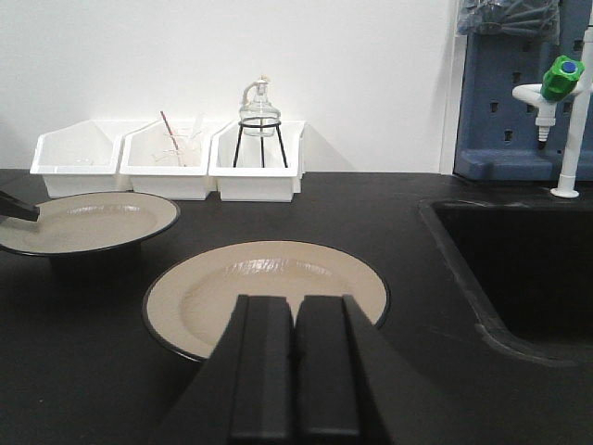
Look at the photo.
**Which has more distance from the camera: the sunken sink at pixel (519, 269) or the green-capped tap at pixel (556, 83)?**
The sunken sink.

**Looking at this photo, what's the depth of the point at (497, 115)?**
91.0 centimeters.

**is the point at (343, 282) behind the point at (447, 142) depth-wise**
No.

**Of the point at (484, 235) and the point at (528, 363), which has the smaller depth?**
The point at (528, 363).

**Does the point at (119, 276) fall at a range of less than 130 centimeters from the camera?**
Yes.

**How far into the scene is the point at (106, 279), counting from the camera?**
55.0 centimeters.

